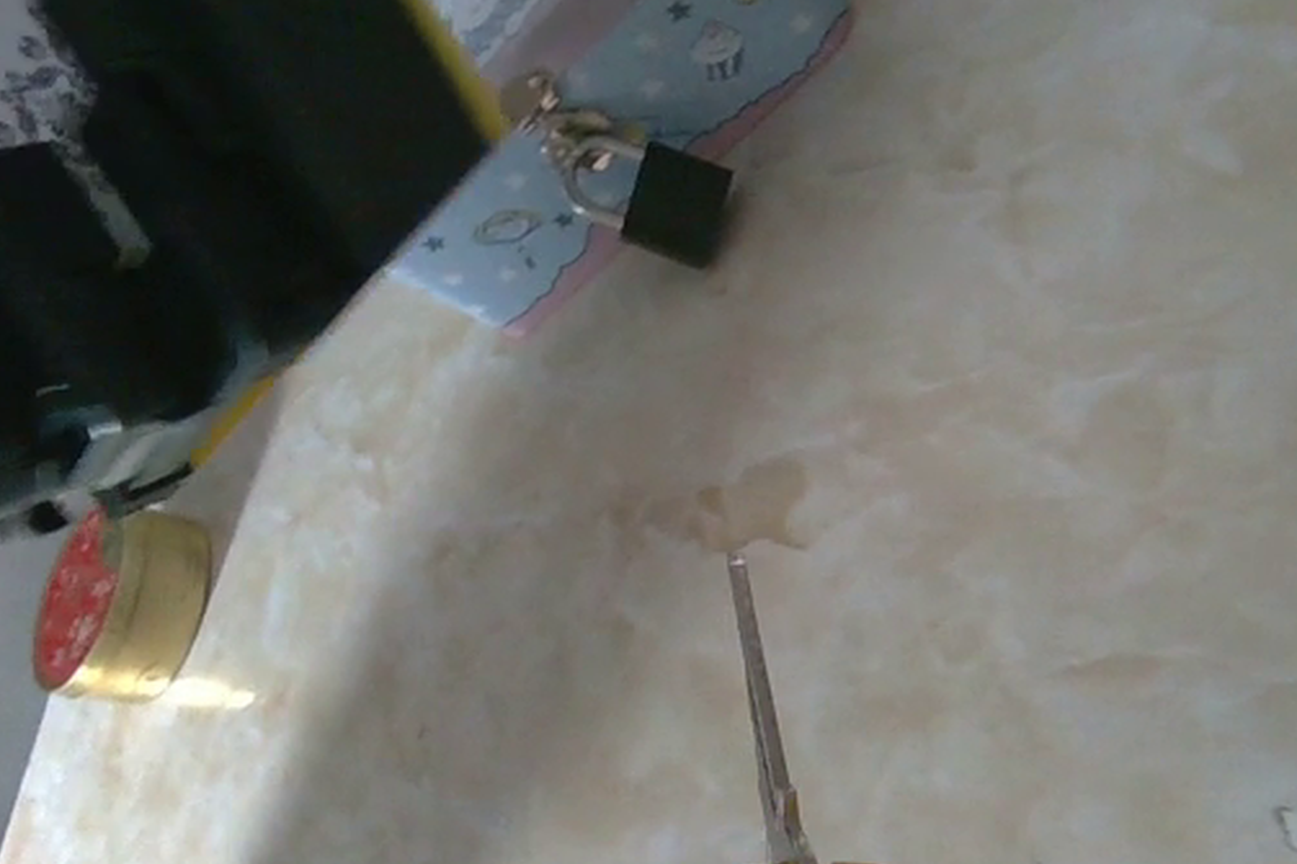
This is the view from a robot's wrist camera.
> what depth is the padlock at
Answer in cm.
About 31.4 cm
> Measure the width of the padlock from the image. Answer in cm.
About 3.1 cm
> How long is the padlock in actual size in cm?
About 5.4 cm
